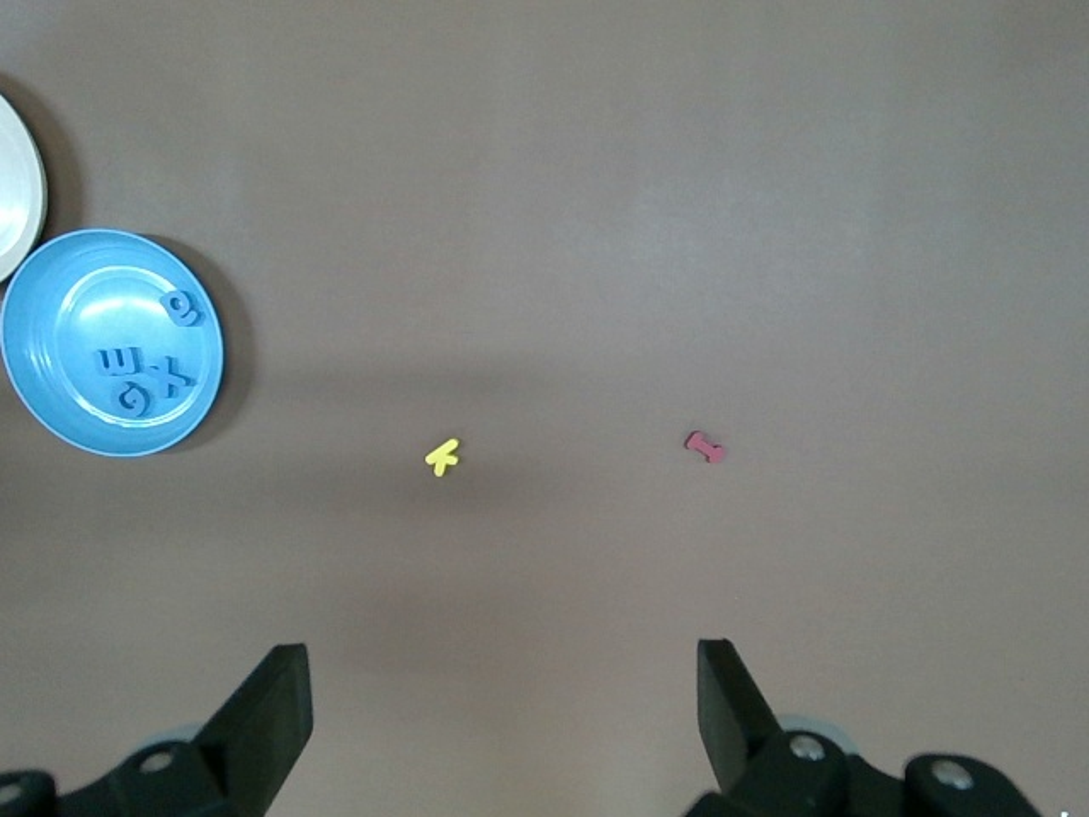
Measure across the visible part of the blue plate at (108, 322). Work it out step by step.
Physical size ~ 19.8 cm
Opposite edges: (112, 230), (112, 455)
Size in pixels = 455 - 230 = 225 px
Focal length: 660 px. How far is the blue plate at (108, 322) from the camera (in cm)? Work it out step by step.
Distance = focal length * physical size / size in pixels = 660 * 19.8 / 225 = 58.1 cm
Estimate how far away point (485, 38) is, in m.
0.535
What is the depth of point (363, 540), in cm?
61.3
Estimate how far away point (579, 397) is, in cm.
58.2
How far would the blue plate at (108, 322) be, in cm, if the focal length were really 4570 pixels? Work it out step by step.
Distance = focal length * physical size / size in pixels = 4570 * 19.8 / 225 = 402.2 cm
